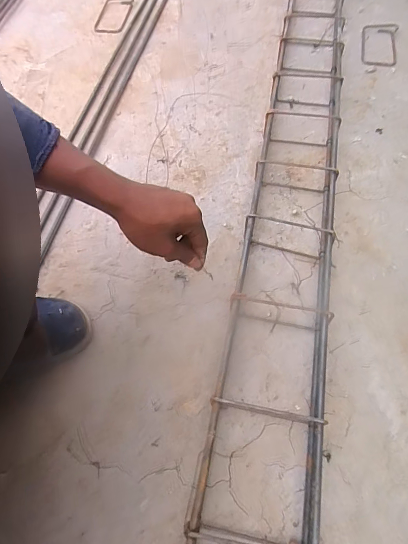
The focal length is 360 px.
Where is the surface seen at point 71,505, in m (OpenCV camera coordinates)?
(-0.168, 0.295, 0.469)

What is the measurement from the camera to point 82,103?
0.832m

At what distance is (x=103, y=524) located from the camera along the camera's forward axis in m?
0.457

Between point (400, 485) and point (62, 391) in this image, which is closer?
point (400, 485)

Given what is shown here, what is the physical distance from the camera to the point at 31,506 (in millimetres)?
473

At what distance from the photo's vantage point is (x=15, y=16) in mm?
1008

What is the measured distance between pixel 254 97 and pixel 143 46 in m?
0.349

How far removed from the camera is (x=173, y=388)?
1.729 feet

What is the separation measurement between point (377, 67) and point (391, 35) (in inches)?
5.43

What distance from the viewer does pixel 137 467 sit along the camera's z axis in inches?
19.01

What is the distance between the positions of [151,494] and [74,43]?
1062mm

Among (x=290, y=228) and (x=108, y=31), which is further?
(x=108, y=31)

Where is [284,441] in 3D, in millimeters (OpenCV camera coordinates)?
(109, 226, 488)

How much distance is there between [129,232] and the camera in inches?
16.00

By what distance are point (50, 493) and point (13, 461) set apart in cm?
6.7

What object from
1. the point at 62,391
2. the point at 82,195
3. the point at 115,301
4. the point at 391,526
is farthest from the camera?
the point at 115,301

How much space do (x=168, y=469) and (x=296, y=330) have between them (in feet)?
0.866

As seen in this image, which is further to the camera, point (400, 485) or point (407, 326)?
point (407, 326)

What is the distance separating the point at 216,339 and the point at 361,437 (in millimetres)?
236

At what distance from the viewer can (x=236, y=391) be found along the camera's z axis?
1.699 feet

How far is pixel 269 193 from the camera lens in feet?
2.239

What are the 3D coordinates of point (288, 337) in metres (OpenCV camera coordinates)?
(0.130, 0.100, 0.550)

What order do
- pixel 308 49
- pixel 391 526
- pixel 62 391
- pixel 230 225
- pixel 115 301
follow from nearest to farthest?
pixel 391 526, pixel 62 391, pixel 115 301, pixel 230 225, pixel 308 49
